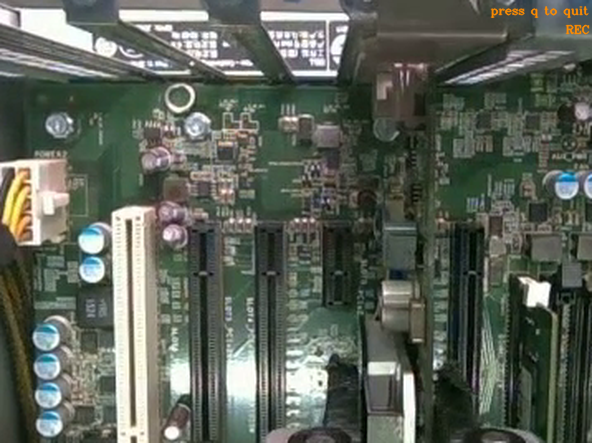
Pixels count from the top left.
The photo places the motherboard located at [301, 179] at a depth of 20.5 cm.
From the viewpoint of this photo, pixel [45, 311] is 21.4 cm away.
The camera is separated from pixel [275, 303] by 21.0 cm.
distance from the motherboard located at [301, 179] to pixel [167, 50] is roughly 7.8 cm
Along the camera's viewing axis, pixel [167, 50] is 13.6 cm out.
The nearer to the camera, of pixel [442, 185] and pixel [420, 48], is pixel [420, 48].
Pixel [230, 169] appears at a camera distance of 20.6 cm.
